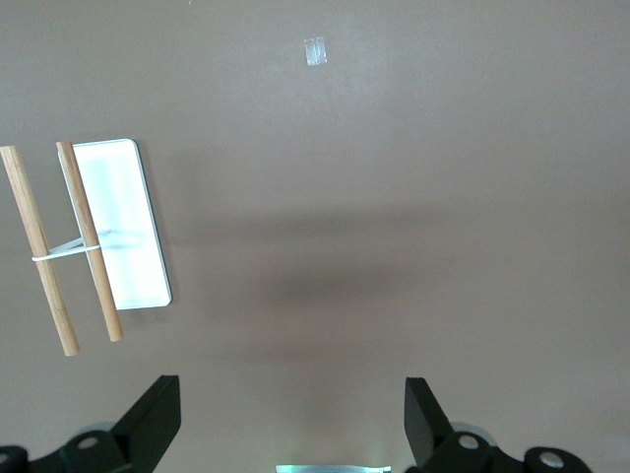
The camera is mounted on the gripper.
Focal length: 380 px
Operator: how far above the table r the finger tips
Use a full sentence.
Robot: The fingertips are 37 centimetres off the table.
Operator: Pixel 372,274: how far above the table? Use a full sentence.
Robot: Pixel 372,274 is 0 centimetres above the table.
